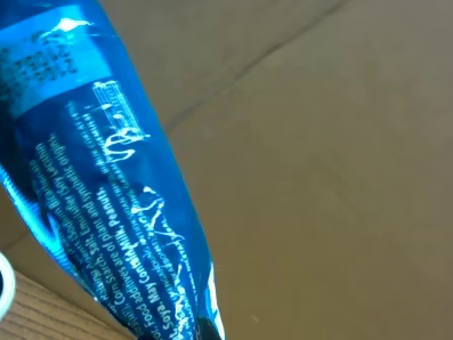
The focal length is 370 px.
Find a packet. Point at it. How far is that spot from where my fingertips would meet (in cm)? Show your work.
Where the fingertips would meet: at (178, 337), depth ≈ 9.5 cm
Packet: at (49, 92), depth ≈ 8.3 cm
Ahead = object depth - fingertip depth = 8.3 - 9.5 = -1.2 cm
Right of the fingertips ≈ -2.9 cm
Down from the fingertips ≈ -5.9 cm
Straight-line distance = √(ahead² + right² + down²) = √((-1.2)² + (-2.9)² + (-5.9)²) = 6.7 cm
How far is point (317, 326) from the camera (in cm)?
34.2
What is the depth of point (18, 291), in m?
0.296
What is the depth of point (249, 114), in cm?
20.8
